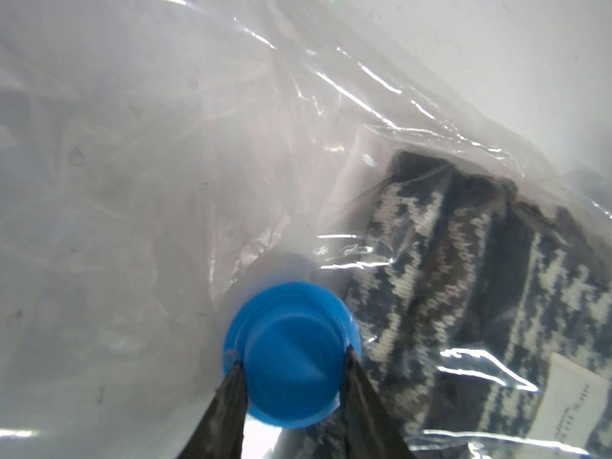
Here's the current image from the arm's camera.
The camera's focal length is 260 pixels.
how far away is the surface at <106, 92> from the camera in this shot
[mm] The camera is 80 millimetres from the surface at <106, 92>.
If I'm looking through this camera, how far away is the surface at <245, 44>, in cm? Roughly 9.8 centimetres.
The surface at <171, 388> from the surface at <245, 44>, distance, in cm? Roughly 12.3 centimetres.
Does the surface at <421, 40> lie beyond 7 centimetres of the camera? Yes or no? yes
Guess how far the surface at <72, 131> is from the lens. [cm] Estimated at 7.6 centimetres.
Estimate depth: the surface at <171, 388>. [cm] About 9.0 centimetres from the camera.
